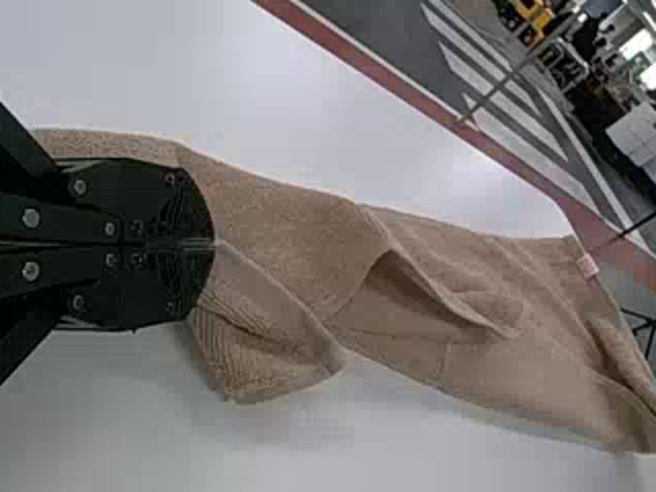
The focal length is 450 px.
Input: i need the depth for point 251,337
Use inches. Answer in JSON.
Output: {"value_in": 10}
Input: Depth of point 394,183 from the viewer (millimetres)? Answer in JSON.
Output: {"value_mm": 467}
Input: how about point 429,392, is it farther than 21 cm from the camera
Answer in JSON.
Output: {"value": true}
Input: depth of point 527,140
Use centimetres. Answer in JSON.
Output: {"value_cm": 458}
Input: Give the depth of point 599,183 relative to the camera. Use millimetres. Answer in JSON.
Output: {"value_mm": 5809}
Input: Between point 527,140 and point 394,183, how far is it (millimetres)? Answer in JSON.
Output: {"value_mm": 4729}
